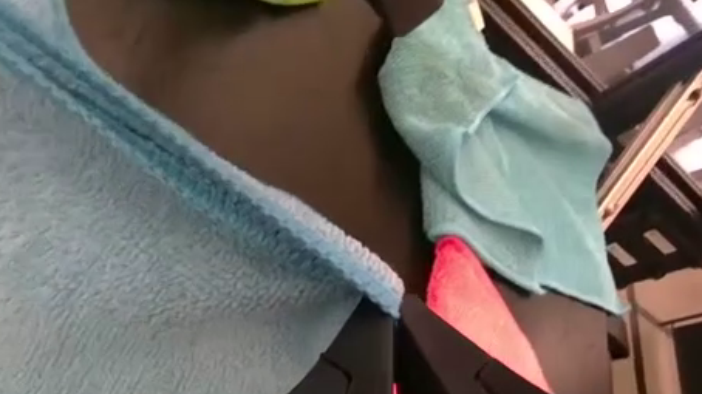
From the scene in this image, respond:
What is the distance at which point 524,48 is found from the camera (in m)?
0.427

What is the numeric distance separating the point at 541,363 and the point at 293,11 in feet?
0.808

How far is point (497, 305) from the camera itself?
25.0cm

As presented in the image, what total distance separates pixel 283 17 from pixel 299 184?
10.5 cm

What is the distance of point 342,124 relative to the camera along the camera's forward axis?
0.898 ft

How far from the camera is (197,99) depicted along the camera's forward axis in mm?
222

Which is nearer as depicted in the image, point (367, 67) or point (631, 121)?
point (367, 67)

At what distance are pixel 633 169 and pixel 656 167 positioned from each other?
148 millimetres

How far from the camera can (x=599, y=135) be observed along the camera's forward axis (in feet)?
1.331

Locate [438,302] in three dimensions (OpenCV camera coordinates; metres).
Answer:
(0.042, 0.051, 0.240)

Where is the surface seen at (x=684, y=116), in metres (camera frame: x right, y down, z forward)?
(0.272, -0.065, 0.414)

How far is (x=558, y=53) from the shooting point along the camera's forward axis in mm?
469

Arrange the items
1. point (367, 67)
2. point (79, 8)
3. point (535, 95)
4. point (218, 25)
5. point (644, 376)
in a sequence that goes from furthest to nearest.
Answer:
point (644, 376) → point (535, 95) → point (367, 67) → point (218, 25) → point (79, 8)

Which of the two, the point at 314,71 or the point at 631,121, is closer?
the point at 314,71

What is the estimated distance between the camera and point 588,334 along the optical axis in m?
0.325

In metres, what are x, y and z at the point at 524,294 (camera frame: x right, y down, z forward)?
(0.105, 0.059, 0.301)

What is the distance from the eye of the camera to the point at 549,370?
0.936ft

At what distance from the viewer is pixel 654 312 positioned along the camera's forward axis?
7.755 ft

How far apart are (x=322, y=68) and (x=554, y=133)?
0.653 ft

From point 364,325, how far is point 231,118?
0.164 meters

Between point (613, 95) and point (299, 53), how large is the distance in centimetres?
31.5

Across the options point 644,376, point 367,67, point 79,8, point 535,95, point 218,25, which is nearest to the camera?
point 79,8

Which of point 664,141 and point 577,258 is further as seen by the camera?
point 664,141
